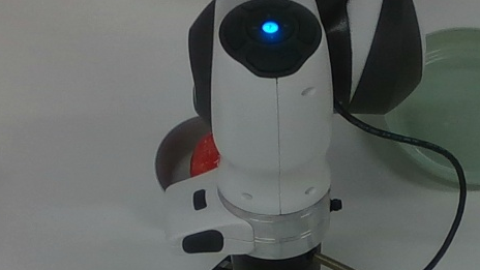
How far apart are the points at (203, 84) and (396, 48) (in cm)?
14.7
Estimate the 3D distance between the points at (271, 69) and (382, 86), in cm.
13.5
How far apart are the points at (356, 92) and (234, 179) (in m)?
0.122
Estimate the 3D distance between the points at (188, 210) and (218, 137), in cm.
7.5
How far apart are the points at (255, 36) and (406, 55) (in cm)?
14.4
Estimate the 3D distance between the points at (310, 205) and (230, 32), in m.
0.141
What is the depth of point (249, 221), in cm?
68.2
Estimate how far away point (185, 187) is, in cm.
72.1
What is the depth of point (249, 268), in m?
0.731
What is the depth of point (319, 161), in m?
0.661
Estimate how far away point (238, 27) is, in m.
0.606
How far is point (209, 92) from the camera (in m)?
0.673
